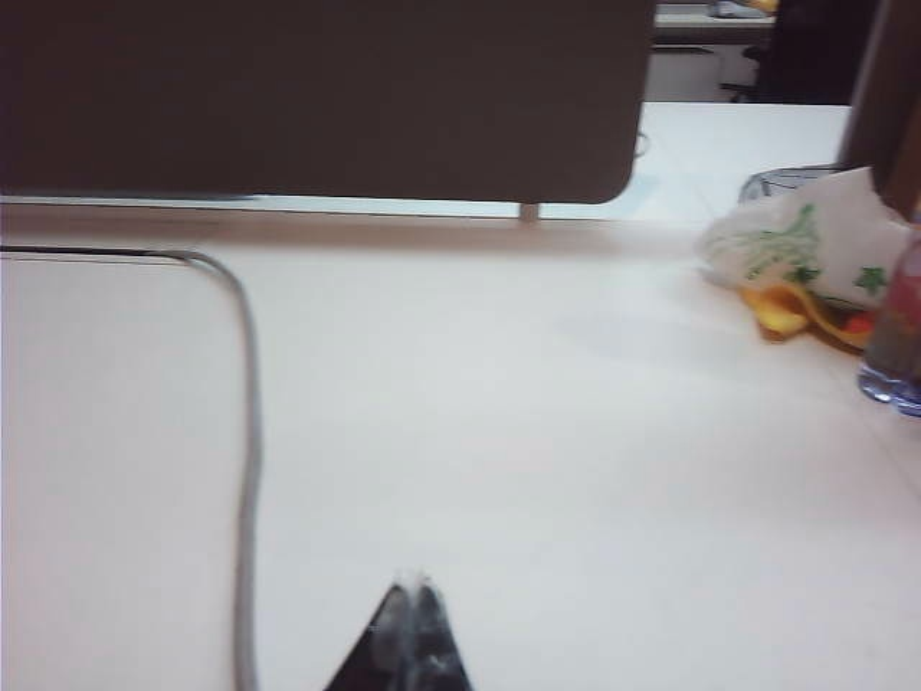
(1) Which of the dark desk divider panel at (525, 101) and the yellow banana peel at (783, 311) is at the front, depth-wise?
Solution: the yellow banana peel
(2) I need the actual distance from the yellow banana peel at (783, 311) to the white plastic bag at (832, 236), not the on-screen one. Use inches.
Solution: 2.5 inches
